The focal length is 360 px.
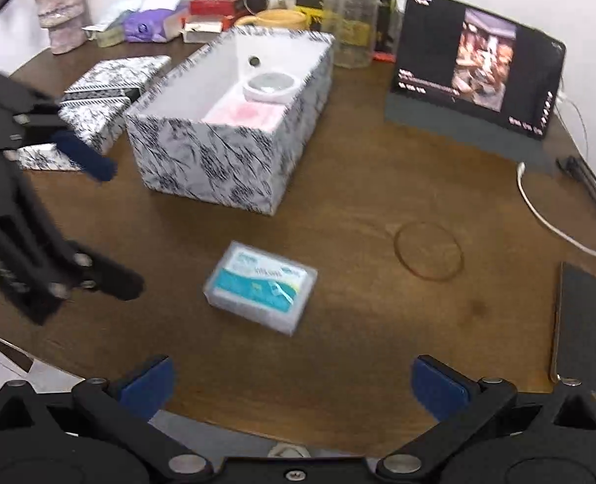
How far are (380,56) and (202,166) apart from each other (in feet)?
1.625

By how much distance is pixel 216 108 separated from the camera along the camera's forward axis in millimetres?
483

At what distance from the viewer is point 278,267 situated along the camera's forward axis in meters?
0.302

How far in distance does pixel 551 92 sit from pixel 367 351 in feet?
1.756

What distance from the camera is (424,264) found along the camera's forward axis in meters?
0.342

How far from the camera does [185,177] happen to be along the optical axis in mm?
357

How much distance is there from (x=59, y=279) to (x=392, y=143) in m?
0.430

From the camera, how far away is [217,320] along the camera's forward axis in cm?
29.7

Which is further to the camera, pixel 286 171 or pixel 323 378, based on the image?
pixel 286 171

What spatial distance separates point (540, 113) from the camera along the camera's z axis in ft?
1.608

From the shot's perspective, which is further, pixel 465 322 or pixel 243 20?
pixel 243 20

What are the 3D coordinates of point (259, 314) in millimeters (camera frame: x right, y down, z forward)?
(-30, 56, 282)

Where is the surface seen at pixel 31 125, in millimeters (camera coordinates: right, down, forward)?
(-145, -67, 155)

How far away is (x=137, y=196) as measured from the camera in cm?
38.5

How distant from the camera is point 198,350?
10.98 inches

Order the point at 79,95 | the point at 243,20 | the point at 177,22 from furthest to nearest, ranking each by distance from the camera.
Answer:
the point at 177,22 > the point at 243,20 > the point at 79,95

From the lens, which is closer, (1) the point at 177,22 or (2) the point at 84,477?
(2) the point at 84,477

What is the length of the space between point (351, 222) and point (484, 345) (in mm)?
177

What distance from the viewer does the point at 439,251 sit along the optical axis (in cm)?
35.3

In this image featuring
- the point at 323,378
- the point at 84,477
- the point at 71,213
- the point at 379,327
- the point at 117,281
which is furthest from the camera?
the point at 71,213

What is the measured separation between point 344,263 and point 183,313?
0.151 meters

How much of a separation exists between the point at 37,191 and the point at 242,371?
36.7cm

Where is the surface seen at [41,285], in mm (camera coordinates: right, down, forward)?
(-94, 14, 111)
